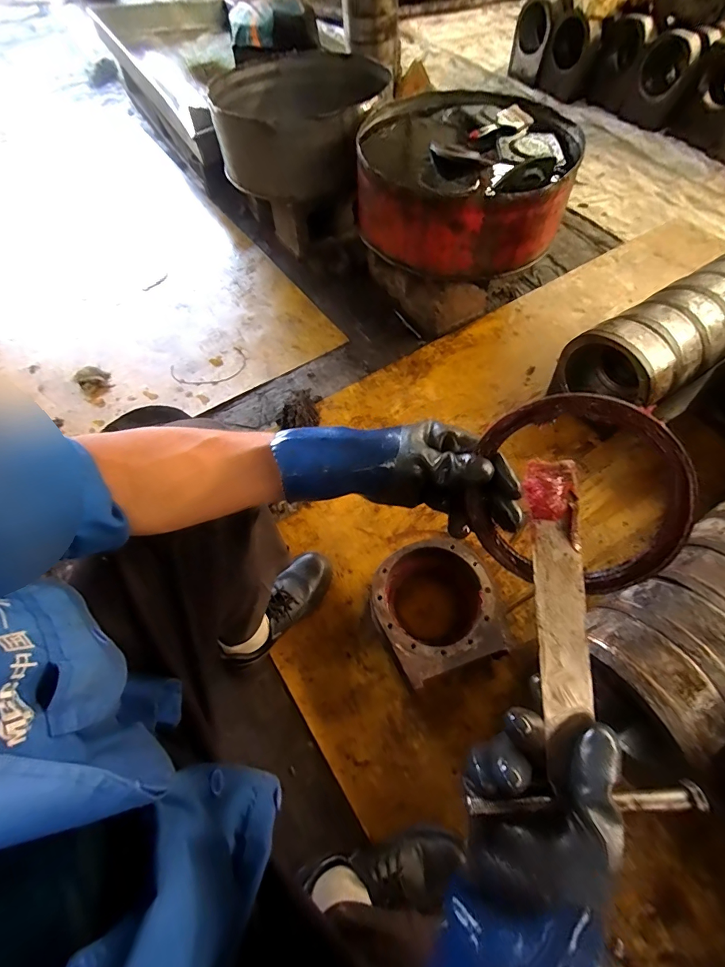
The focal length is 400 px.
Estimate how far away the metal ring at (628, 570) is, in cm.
30.9
